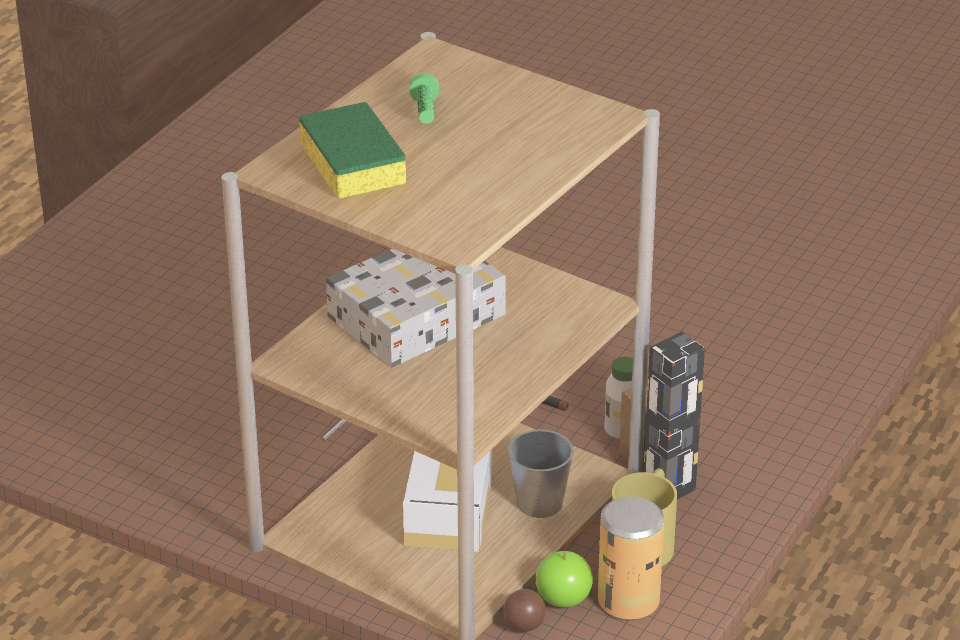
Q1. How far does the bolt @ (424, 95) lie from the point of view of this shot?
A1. About 2.50 m

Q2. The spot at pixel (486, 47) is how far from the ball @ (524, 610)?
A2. About 1.23 m

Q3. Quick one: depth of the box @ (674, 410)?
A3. About 2.68 m

